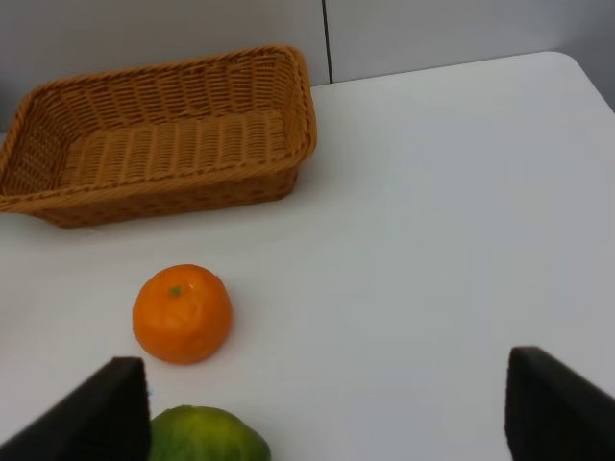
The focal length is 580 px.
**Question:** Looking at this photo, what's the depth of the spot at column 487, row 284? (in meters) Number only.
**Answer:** 0.460

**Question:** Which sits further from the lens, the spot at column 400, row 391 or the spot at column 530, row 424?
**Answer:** spot at column 400, row 391

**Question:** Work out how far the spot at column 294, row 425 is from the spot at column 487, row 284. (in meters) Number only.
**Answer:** 0.187

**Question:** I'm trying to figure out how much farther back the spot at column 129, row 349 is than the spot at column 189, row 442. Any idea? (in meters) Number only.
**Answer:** 0.134

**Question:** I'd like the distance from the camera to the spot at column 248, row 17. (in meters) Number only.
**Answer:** 0.632

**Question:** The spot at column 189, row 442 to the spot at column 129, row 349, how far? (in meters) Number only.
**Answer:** 0.156

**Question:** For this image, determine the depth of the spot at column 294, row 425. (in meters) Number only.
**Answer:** 0.398

